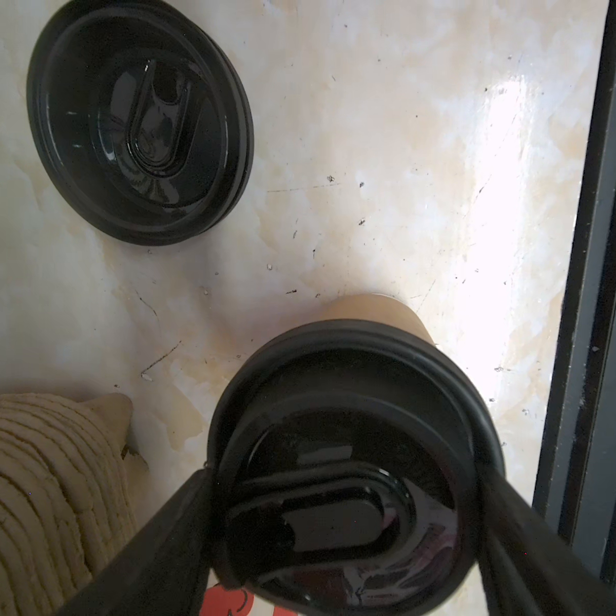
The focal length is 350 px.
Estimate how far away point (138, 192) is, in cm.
16.8
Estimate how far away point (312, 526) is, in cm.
9.0
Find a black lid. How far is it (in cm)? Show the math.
Position in the image: (137, 106)
Edge pixels: (30, 122), (251, 122)
Span in the image = 251 - 30 = 221 px
Actual span ≈ 9.3 cm
Distance from the camera = focal length × actual span / span in the image = 350 × 9.3 / 221 = 14.7 cm
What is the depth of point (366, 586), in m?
0.10
